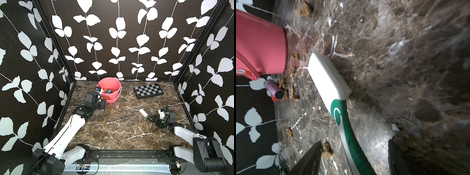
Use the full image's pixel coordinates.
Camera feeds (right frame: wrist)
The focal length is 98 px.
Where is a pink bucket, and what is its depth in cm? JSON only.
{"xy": [252, 45], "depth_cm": 26.4}
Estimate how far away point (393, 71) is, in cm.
9.2
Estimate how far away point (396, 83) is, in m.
0.090
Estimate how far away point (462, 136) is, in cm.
6.3
